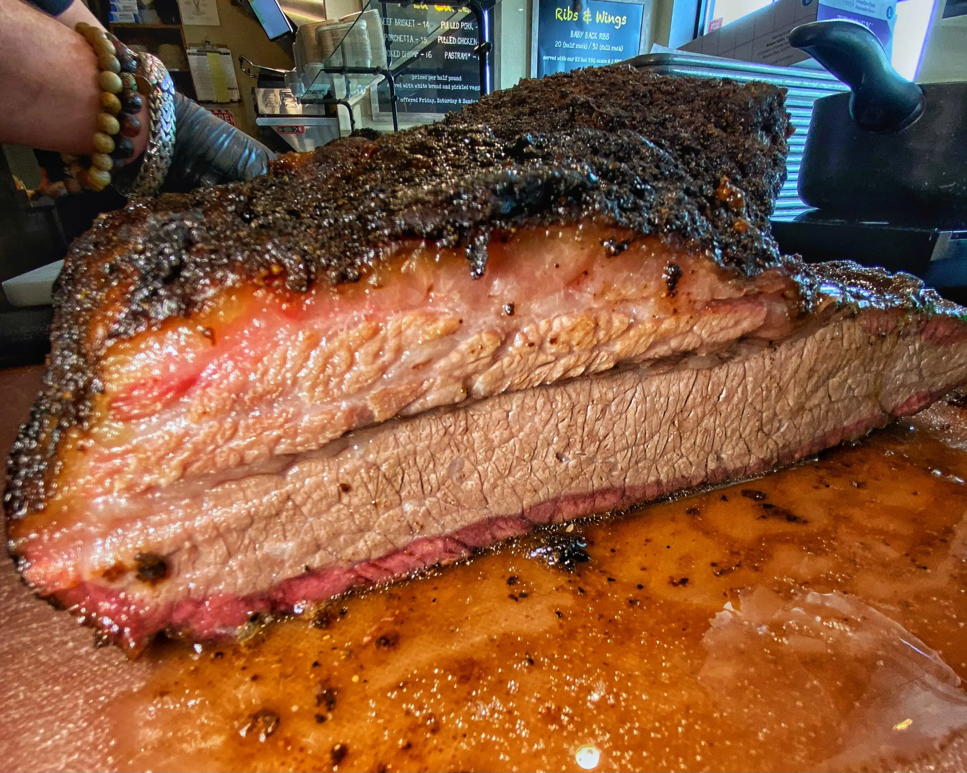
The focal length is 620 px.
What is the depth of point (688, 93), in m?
0.250
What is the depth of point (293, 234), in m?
0.193
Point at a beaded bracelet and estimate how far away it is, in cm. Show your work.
Location: (109, 114)
Edges: (98, 189), (117, 39)
Span in pixels = sqrt((117 - 98)^2 + (189 - 39)^2) = 151 px
Actual span ≈ 7.1 cm
Distance = focal length * actual span / span in pixels = 620 * 7.1 / 151 = 29.2 cm
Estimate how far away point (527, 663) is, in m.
0.185
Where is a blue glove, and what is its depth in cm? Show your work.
Location: (211, 150)
Edges: (175, 136), (265, 170)
Span in pixels = sqrt((265 - 175)^2 + (170 - 136)^2) = 96 px
Actual span ≈ 5.5 cm
Distance = focal length * actual span / span in pixels = 620 * 5.5 / 96 = 35.5 cm
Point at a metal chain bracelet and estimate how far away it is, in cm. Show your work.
Location: (158, 125)
Edges: (152, 194), (156, 57)
Span in pixels = sqrt((156 - 152)^2 + (194 - 57)^2) = 137 px
Actual span ≈ 6.8 cm
Distance = focal length * actual span / span in pixels = 620 * 6.8 / 137 = 30.8 cm
